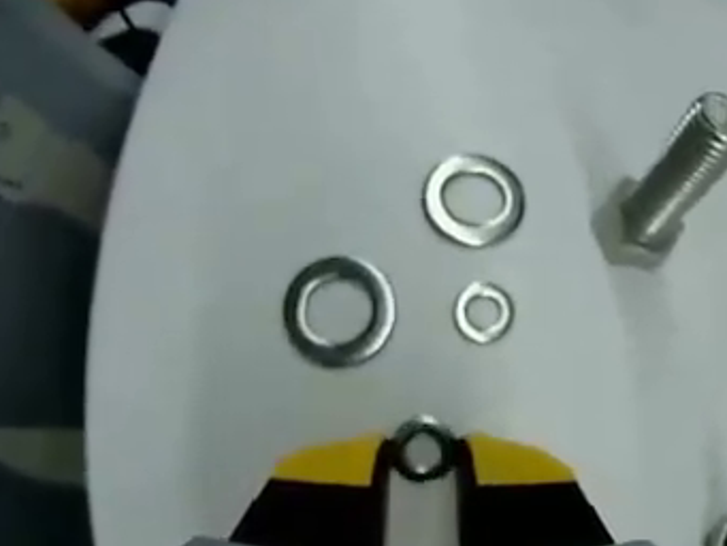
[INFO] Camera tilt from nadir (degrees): 22
